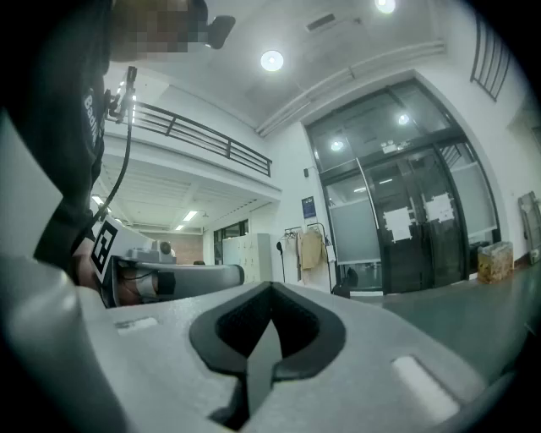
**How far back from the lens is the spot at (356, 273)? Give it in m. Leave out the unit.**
2.15

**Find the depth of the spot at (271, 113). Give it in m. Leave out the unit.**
3.18

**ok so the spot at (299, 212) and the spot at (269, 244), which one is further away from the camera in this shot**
spot at (269, 244)

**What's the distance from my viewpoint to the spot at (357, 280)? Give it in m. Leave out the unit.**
2.11

